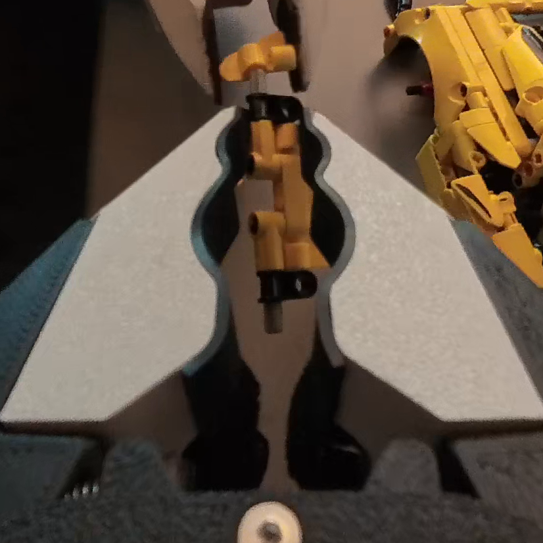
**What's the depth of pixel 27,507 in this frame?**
62 millimeters

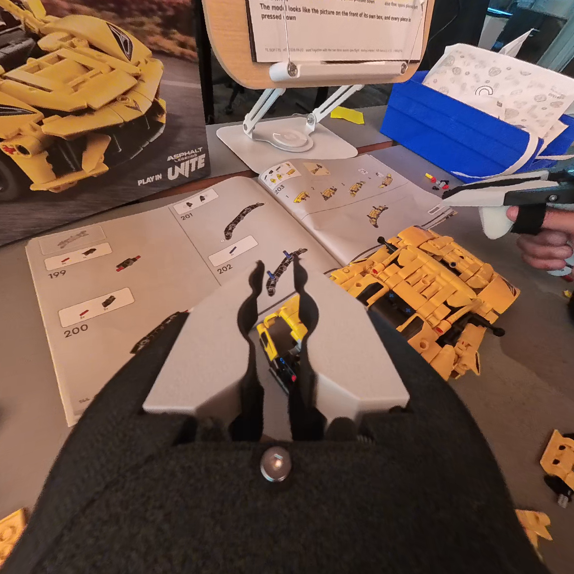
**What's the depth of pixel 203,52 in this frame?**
1510 millimeters

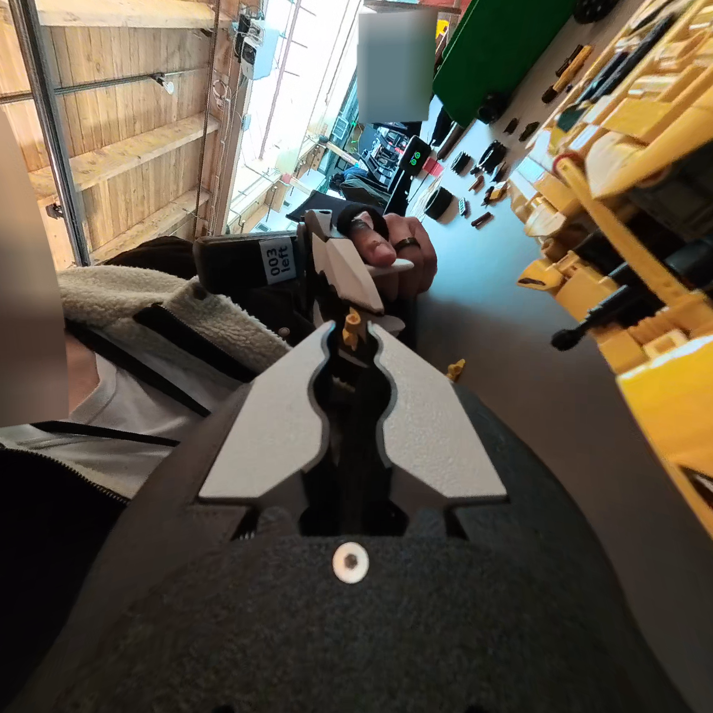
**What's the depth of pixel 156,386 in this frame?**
299 millimeters

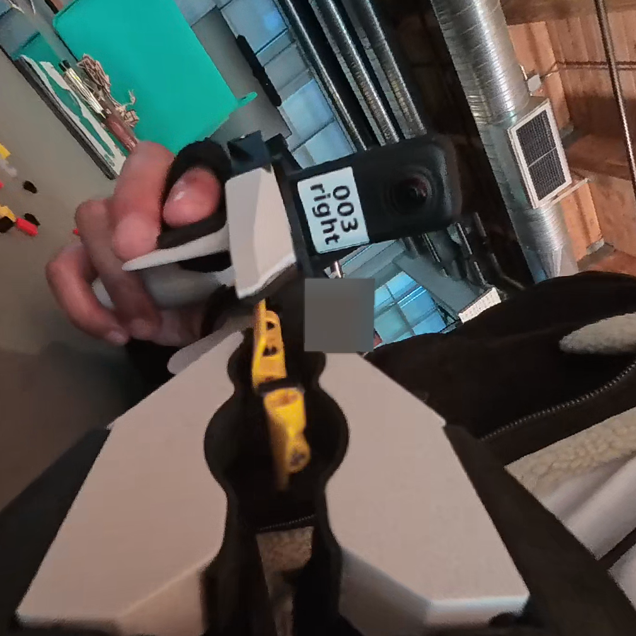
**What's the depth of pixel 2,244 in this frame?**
297 millimeters

